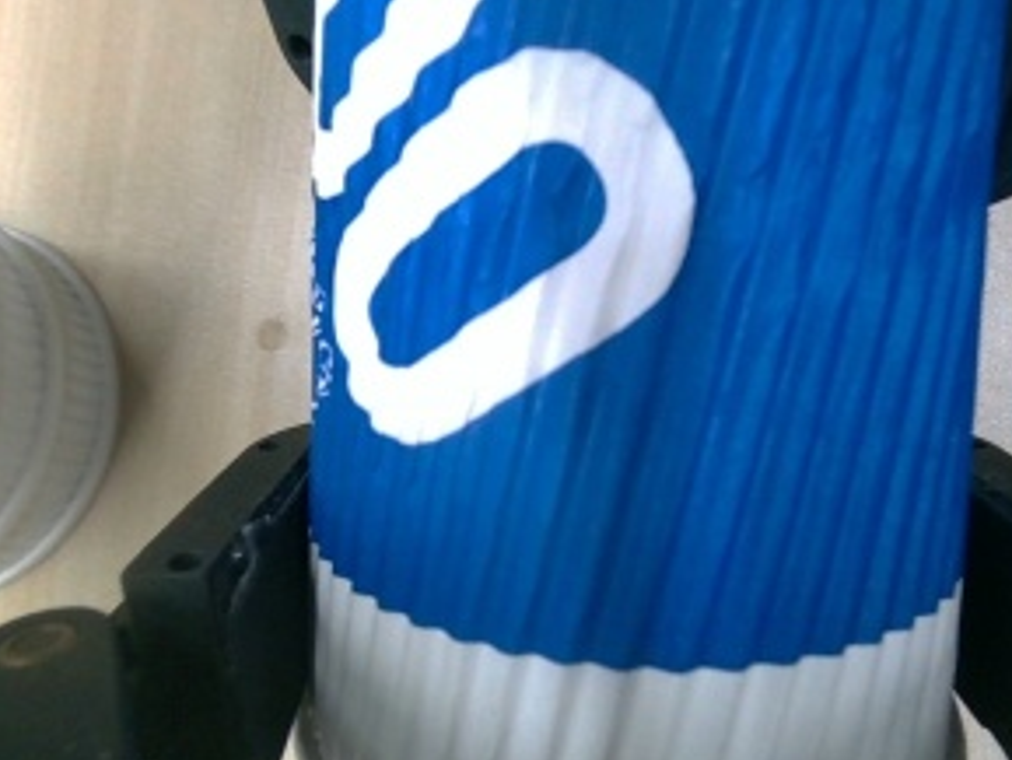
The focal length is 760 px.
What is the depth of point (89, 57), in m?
0.16
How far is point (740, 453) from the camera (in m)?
0.05
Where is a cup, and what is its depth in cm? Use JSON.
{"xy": [656, 348], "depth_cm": 4.8}
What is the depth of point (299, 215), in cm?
15.2
